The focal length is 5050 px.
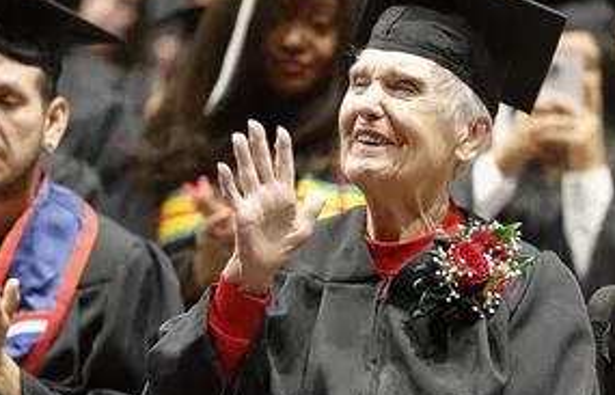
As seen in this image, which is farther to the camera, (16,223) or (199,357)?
(16,223)

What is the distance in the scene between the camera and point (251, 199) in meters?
9.41

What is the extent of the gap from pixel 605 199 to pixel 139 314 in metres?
2.10

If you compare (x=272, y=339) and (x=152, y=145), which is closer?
(x=272, y=339)

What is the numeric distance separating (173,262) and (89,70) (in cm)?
604

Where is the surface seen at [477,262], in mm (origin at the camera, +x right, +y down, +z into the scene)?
(329, 125, 9756)

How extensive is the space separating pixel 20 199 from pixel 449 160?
6.53 ft

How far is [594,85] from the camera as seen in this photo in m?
13.8

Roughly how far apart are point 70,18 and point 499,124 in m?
2.25

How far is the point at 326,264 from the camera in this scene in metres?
10.2

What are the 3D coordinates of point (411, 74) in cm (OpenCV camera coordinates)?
(20, -24, 998)

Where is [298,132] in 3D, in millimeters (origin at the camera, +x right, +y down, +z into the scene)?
(-22, -165, 12865)

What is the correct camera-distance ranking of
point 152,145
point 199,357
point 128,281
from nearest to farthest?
point 199,357 < point 128,281 < point 152,145

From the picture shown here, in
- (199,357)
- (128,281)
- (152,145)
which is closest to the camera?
(199,357)

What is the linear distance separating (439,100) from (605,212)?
3.44 metres

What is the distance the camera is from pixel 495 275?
32.0 feet

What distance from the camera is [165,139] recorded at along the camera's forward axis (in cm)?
1376

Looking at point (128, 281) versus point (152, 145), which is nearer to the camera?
point (128, 281)

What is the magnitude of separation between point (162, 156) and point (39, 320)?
82.3 inches

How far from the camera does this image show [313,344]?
995 cm

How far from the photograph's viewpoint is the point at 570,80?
43.2 feet

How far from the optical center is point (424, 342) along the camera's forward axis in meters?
9.85

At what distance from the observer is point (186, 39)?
1583 cm
